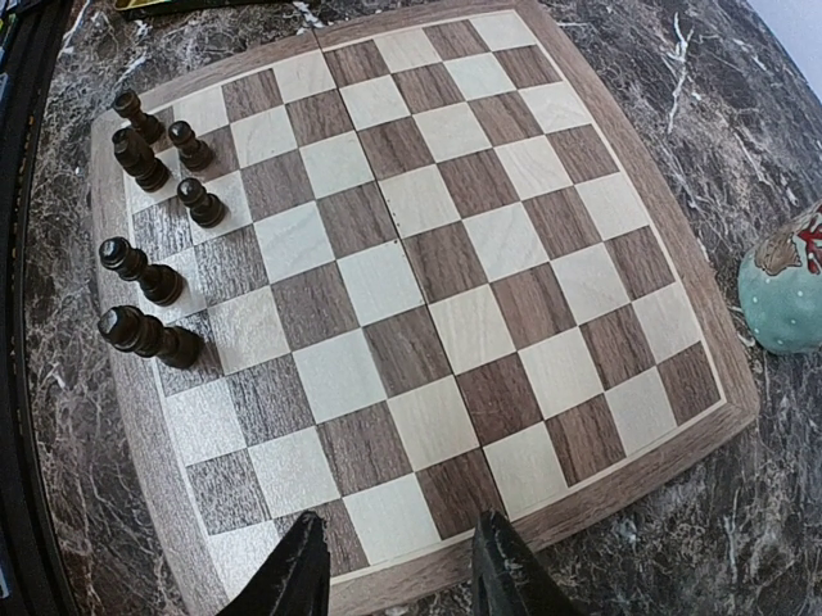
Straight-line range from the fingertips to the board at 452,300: 10.4 cm.
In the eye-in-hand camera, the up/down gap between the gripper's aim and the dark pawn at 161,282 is 2.6 cm up.
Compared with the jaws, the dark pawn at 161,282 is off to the left.
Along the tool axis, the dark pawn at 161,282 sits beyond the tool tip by 9.0 cm.
